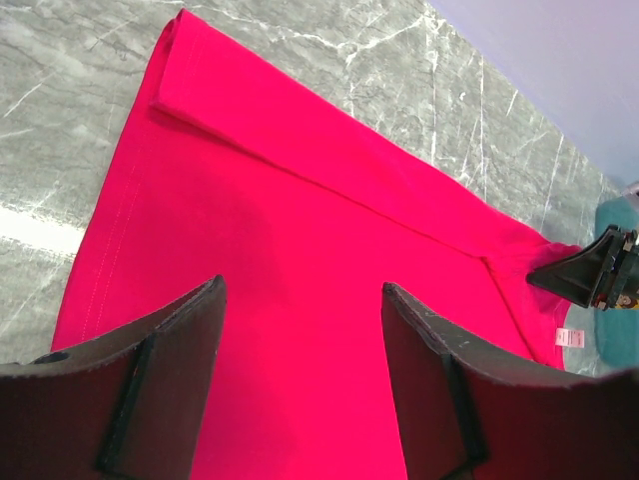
> From this vantage point, how far off is the surface at (x=199, y=69)?
The surface at (x=199, y=69) sits about 282 millimetres away.
> What distance is the surface at (x=39, y=98) from the camera at?
It's roughly 249 millimetres from the lens.
> Say whether the surface at (x=73, y=305) sits closer to the lens than the surface at (x=596, y=192) does. Yes or no?
Yes
> What is the depth value of the surface at (x=136, y=224)?
Its depth is about 271 millimetres.
> Compute the depth of the surface at (x=165, y=303) in camera coordinates.
Approximately 277 millimetres.
> I'd like to know the distance between the surface at (x=39, y=98) and the surface at (x=73, y=305).
It comes to 135 millimetres.
